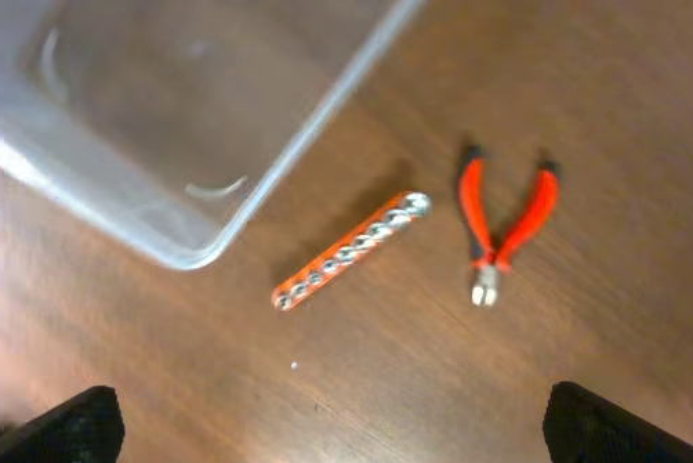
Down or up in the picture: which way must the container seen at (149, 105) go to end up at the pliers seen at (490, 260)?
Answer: down
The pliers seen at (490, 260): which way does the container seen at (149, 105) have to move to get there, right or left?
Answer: right
